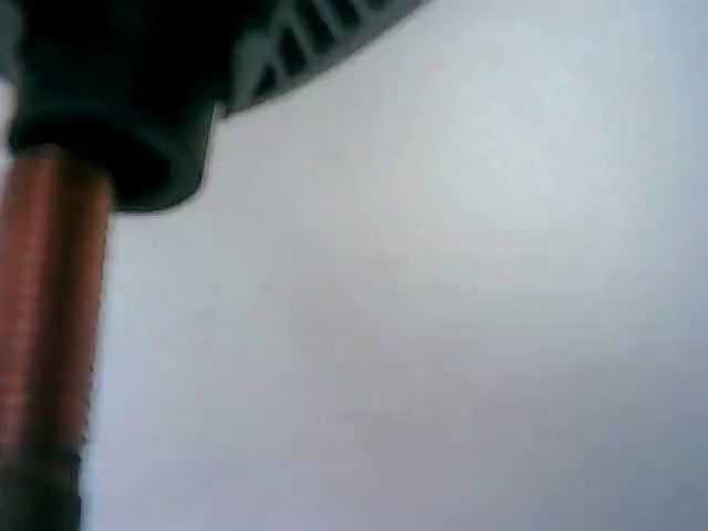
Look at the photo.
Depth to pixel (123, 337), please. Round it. about 0.19 m
